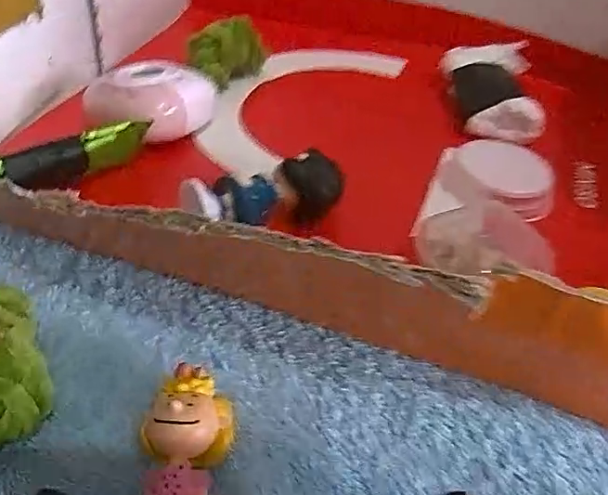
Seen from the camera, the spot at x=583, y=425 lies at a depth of 12.8 centimetres.
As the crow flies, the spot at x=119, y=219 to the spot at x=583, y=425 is 13.1 centimetres.
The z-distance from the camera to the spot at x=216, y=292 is 15.1 centimetres.
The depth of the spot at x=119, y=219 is 14.4 centimetres.
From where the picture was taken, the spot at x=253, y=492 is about 11.5 centimetres away.
